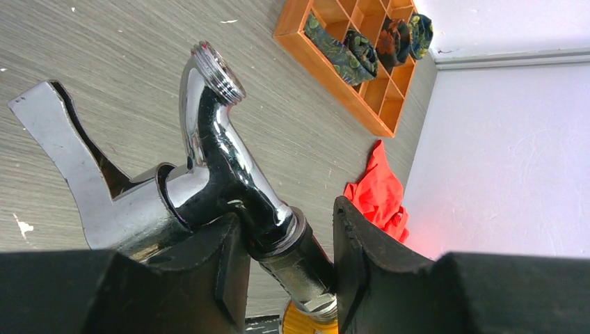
Comparing the spot at x=101, y=181 and the spot at x=339, y=137, the more distant object is the spot at x=339, y=137.
Between the spot at x=329, y=185 and the spot at x=247, y=239, the greater distance from the camera belongs to the spot at x=329, y=185.
The camera sees the spot at x=45, y=90 at a depth of 112 mm.
Seen from the camera, the spot at x=531, y=118 lies at a depth of 730 mm.
The Euclidean distance from the spot at x=329, y=185 to the spot at x=531, y=118 measures 562 mm.
In camera coordinates, the spot at x=154, y=205 has a depth of 106 mm.
